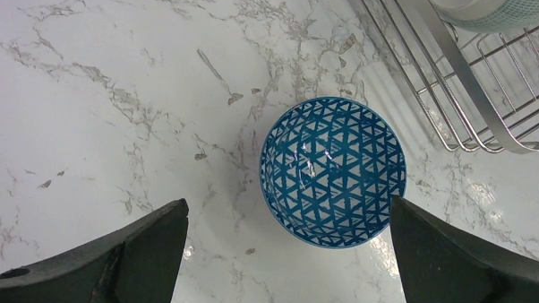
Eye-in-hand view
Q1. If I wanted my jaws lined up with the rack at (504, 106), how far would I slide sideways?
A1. It comes to 23.1 cm right.

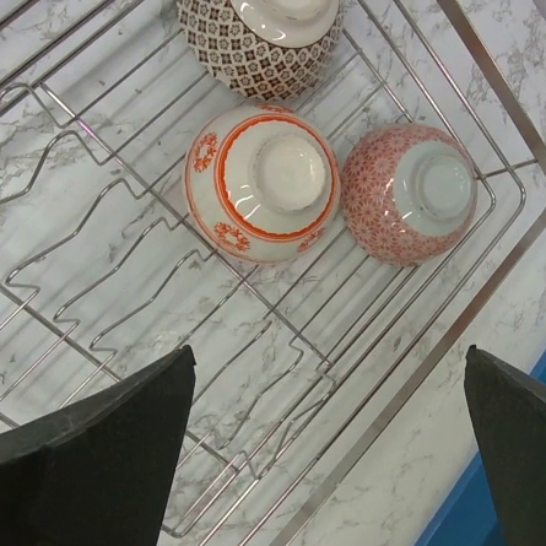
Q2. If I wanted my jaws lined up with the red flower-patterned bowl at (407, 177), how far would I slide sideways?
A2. It comes to 5.5 cm right.

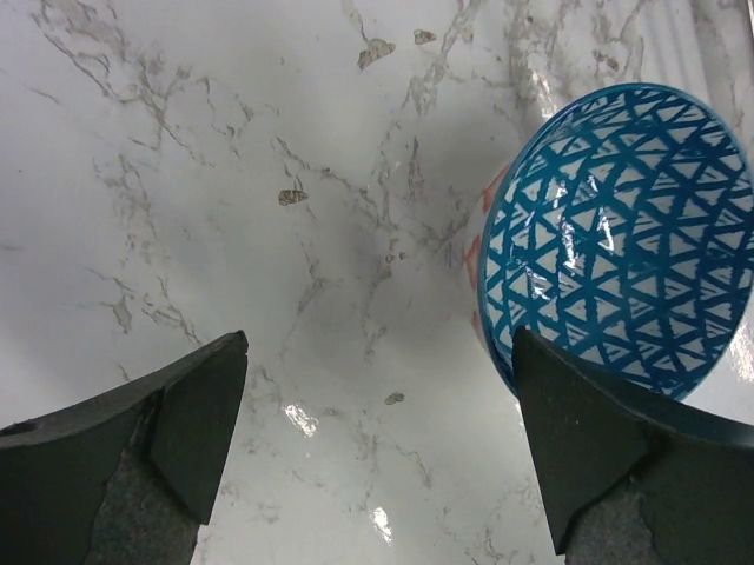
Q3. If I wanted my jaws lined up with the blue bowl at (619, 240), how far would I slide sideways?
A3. It comes to 10.5 cm right.

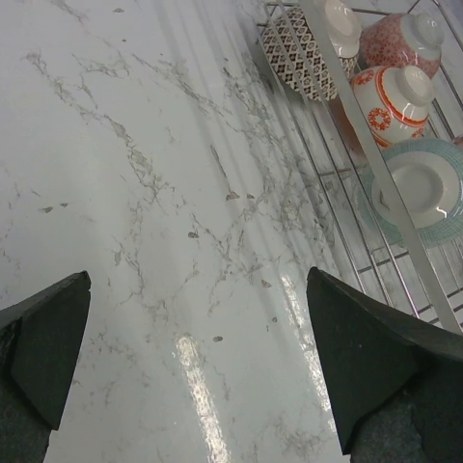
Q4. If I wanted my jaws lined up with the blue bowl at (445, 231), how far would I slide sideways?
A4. It comes to 22.5 cm right.

